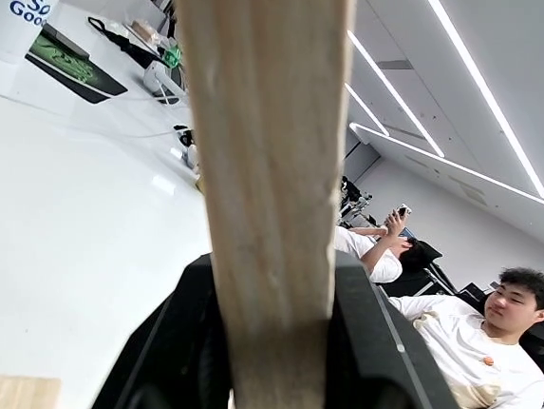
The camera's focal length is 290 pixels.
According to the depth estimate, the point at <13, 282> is 7 in from the camera.
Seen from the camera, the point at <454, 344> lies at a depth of 41 in.
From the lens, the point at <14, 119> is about 13 in away.
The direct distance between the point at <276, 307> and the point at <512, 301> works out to 53 in.
